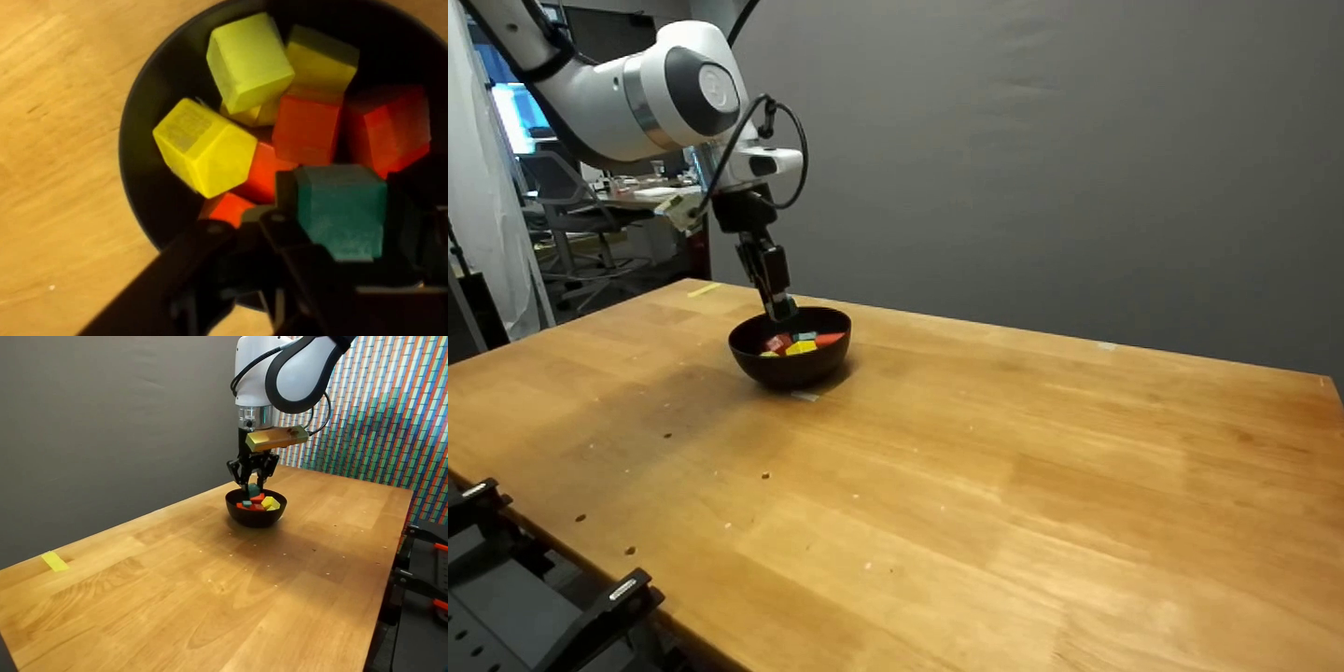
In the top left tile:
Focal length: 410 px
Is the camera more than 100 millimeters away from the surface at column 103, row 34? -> yes
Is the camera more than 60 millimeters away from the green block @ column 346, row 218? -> yes
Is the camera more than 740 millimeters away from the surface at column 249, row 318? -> no
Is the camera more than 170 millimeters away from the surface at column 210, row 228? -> no
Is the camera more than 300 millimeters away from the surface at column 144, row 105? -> no
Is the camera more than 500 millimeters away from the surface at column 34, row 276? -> no
